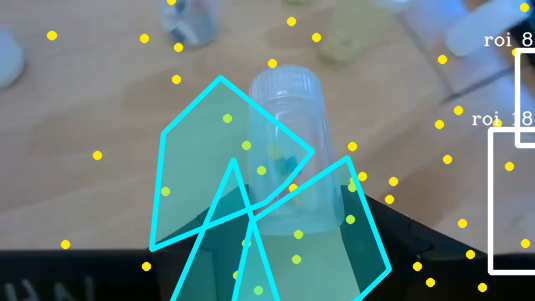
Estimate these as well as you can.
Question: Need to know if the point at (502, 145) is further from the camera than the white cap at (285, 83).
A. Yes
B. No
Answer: A. Yes

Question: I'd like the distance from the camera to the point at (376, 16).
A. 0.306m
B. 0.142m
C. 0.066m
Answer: B. 0.142m

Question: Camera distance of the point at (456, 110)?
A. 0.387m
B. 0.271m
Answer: B. 0.271m

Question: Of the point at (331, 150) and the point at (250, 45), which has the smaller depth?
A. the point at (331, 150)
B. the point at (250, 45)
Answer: A. the point at (331, 150)

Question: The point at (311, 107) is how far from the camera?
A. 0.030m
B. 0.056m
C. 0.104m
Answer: C. 0.104m

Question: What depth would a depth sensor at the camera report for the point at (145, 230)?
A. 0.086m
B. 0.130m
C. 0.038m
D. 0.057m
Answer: B. 0.130m

